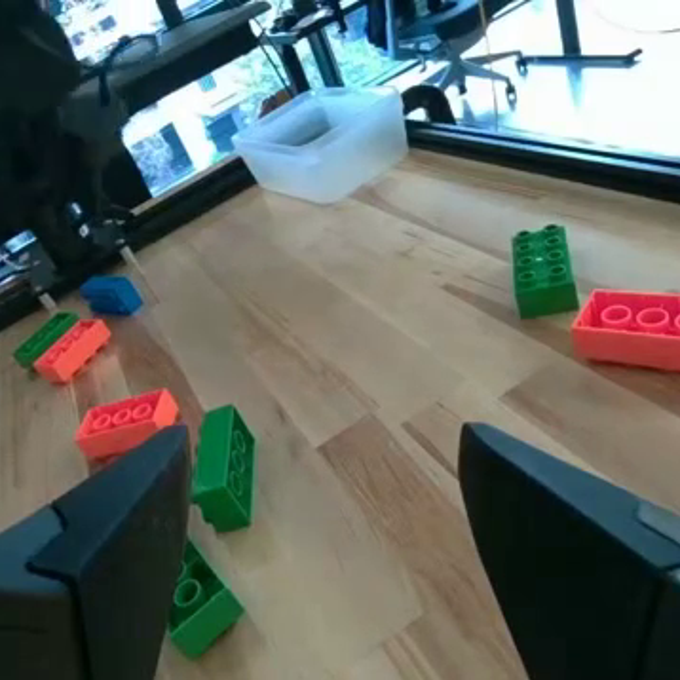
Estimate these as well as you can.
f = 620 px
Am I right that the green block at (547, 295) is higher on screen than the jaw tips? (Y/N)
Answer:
Y
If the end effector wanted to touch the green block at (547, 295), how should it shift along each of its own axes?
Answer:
right by 144 mm, then down by 40 mm, then forward by 239 mm
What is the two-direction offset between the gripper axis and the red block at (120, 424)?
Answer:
left by 110 mm, then down by 135 mm
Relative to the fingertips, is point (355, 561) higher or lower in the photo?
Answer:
lower
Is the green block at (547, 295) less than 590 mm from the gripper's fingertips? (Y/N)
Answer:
Y
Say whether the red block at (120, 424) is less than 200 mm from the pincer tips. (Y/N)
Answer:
N
